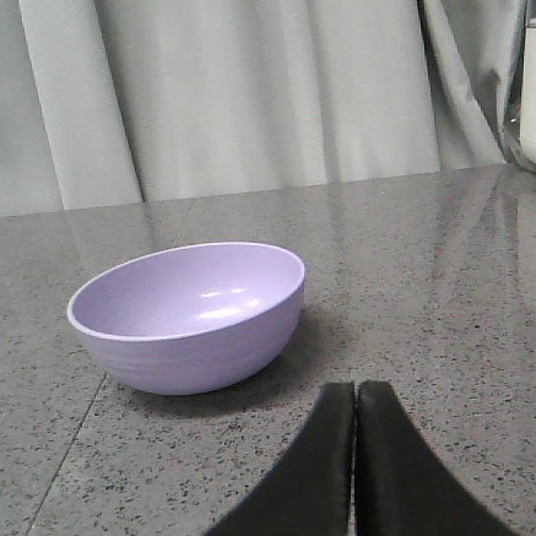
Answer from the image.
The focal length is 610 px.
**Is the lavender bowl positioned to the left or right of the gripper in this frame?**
left

